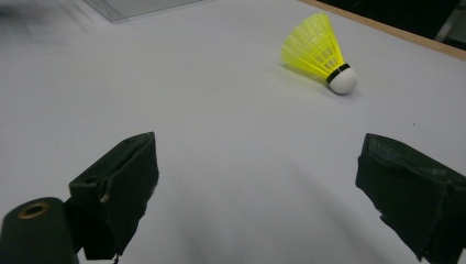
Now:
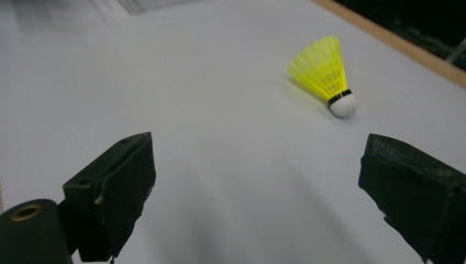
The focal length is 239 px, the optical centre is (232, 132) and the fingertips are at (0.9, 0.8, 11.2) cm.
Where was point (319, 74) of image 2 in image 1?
[313, 51]
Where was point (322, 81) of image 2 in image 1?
[318, 59]
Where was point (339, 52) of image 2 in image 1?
[330, 28]
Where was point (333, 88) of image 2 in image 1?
[330, 64]
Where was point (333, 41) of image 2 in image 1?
[323, 17]
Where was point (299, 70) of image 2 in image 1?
[292, 52]
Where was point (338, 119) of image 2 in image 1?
[340, 96]
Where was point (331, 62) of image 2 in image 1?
[324, 37]
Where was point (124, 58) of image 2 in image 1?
[109, 62]
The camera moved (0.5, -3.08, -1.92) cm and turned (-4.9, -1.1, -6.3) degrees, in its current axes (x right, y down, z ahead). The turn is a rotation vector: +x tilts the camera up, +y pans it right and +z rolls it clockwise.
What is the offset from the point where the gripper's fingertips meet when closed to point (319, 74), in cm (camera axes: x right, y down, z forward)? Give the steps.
Same point in image 1: (313, 51)
Lens distortion: small
With the camera's turn undone = (313, 51) rotated by (4.9, 1.1, 6.3) degrees = (331, 37)
Disparity in y = 37 - 74 = -37 px
Pixels from centre = 37 - 132 = -95 px
Depth = (focal length · move down - pixels from centre · move ahead) / disparity = (239 · (-3.08) - (-95) · (-1.92)) / (-37) = (-736.12 - 182.4) / (-37) = -918.52 / (-37) = 24.8 cm
Right of the camera = (x - centre x) · depth / focal length = (319 - 232) · 24.8 / 239 = 9.0 cm
Down from the camera = (y - centre y) · depth / focal length = (74 - 132) · 24.8 / 239 = -6.0 cm
From the fingertips = (right, down, depth) - fingertips = (9.0, -6.0, 24.8) - (0.9, 0.8, 11.2) = (8.1, -6.8, 13.6) cm
Would the fingertips close on that exact spot? no
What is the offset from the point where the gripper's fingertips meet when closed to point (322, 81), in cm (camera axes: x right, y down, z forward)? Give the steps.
Same point in image 1: (318, 59)
Lens distortion: small
With the camera's turn undone = (318, 59) rotated by (4.9, 1.1, 6.3) degrees = (335, 46)
Disparity in y = 46 - 81 = -35 px
Pixels from centre = 46 - 132 = -86 px
Depth = (focal length · move down - pixels from centre · move ahead) / disparity = (239 · (-3.08) - (-86) · (-1.92)) / (-35) = (-736.12 - 165.12) / (-35) = -901.24 / (-35) = 25.7 cm
Right of the camera = (x - centre x) · depth / focal length = (322 - 232) · 25.7 / 239 = 9.7 cm
Down from the camera = (y - centre y) · depth / focal length = (81 - 132) · 25.7 / 239 = -5.5 cm
From the fingertips = (right, down, depth) - fingertips = (9.7, -5.5, 25.7) - (0.9, 0.8, 11.2) = (8.8, -6.3, 14.5) cm
Would the fingertips close on that exact spot? no
